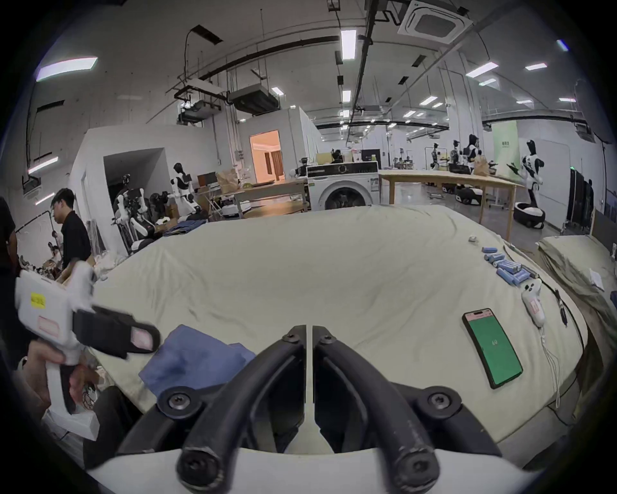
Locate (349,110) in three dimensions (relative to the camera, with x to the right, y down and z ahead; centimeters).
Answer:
(179.1, -604.3, 647.1)

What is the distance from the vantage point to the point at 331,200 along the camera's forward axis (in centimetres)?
148.7

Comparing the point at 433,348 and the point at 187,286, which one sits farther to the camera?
the point at 187,286

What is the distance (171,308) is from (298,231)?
0.565 metres

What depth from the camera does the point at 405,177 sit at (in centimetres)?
124.5

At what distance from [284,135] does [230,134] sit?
1897mm

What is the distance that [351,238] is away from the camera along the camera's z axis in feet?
2.083

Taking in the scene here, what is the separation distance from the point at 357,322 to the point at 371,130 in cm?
843.1

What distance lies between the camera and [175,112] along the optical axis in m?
3.702

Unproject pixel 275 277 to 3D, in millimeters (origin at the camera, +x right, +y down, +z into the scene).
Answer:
(-87, 79, 471)

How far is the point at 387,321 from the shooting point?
0.291 metres

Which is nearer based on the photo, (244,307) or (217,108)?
(244,307)

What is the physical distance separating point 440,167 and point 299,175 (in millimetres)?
5114

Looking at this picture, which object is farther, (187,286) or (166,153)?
(166,153)

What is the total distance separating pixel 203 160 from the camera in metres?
4.854

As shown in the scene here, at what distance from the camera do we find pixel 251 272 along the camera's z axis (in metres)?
0.503

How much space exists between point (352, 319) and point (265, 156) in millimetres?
7118

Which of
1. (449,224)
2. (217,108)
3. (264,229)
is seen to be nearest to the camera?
(449,224)

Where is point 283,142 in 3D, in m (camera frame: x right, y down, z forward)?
(-0.856, -3.600, 5.585)

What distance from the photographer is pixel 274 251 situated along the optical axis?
619 millimetres

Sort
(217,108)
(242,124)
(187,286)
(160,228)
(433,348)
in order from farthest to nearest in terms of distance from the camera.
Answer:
(242,124)
(217,108)
(160,228)
(187,286)
(433,348)

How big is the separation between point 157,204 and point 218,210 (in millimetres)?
1702

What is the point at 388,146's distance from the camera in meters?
6.559
